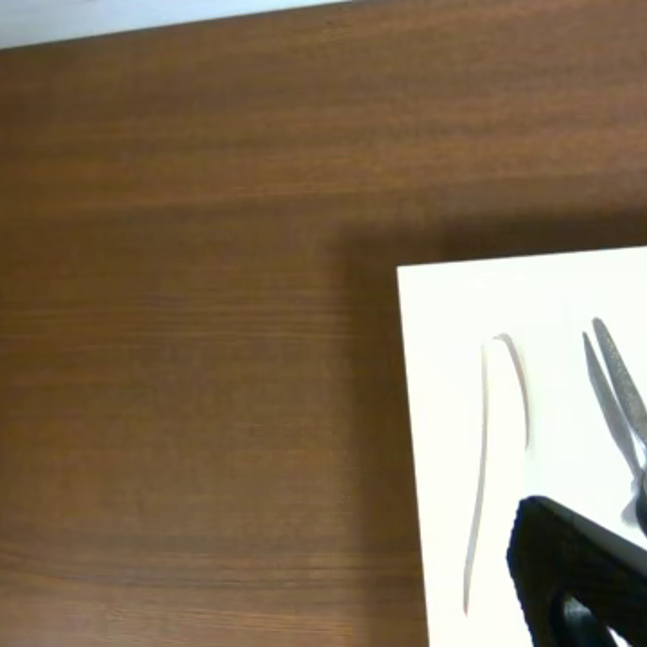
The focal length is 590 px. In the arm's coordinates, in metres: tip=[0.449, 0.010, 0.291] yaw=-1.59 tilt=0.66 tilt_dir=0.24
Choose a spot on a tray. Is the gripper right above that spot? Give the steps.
Tray: pixel (435, 450)
Where the gripper would land: (323, 458)
Offset right in the picture ~ 0.065 m
Offset up in the picture ~ 0.007 m
Picture right, in the arm's axes = (cos(yaw), sin(yaw)) = (cos(-1.59), sin(-1.59)) = (-0.019, -1.000)
Picture up, in the arm's axes = (-sin(yaw), cos(yaw)) = (1.000, -0.019)
Move = offset right * picture right + offset up * picture up = 0.065 * (-0.019, -1.000) + 0.007 * (1.000, -0.019) = (0.006, -0.065) m
New position = tip + move = (0.449, 0.010) + (0.006, -0.065) = (0.455, -0.055) m
Length of the move = sqrt(0.006**2 + (-0.065)**2) = 0.065 m
Lined up (within 0.02 m)? 0.065 >= 0.02, so no
